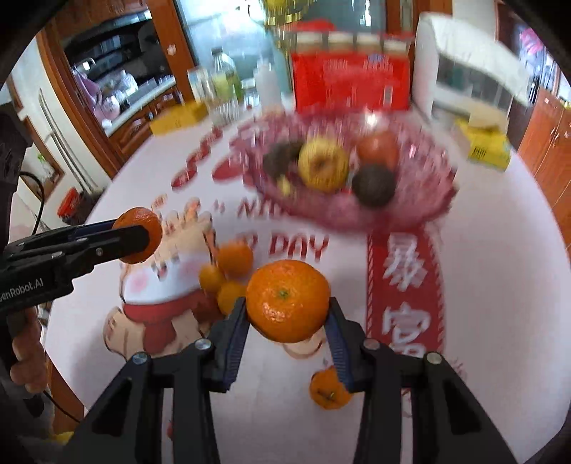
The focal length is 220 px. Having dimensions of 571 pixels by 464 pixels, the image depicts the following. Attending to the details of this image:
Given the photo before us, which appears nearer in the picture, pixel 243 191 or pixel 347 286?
pixel 347 286

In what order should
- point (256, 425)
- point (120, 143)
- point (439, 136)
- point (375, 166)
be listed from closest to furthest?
point (256, 425) < point (375, 166) < point (439, 136) < point (120, 143)

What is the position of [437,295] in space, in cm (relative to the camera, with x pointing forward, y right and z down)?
(20.1, 17.2, 5.7)

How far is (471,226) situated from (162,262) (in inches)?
18.07

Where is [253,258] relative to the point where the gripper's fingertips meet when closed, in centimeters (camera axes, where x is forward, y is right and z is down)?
(13.2, -4.1, -2.1)

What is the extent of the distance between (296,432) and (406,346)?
14.0cm

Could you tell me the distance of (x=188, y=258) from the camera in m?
0.28

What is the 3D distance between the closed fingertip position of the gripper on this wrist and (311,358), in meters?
0.10

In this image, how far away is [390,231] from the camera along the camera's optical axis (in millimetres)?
176

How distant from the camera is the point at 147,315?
0.777 ft

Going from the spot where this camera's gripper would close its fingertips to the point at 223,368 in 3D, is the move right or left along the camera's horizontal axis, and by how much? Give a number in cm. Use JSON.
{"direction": "left", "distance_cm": 2.4}

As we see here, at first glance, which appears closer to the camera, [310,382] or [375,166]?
[310,382]

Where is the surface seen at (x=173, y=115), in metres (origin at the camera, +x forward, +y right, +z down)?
(0.497, -0.334, -0.387)

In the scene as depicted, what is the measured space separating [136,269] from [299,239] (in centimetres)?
25.1

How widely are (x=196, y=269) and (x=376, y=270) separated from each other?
0.22 metres

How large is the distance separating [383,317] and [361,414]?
10.4 centimetres

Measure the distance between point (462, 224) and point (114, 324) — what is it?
0.53m

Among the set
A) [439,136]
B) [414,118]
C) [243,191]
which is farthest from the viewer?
[414,118]

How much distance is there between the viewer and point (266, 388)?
7.13 inches

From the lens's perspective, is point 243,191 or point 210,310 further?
point 243,191

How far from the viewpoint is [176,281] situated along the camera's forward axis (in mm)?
258

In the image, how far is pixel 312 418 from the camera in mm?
159

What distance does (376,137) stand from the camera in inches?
10.22

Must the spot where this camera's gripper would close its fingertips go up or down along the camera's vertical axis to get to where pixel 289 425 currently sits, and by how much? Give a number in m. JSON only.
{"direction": "down", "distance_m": 0.137}

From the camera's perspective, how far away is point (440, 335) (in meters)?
0.18

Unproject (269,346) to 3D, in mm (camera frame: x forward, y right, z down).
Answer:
(204, -17, 102)

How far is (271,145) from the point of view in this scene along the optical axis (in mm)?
268
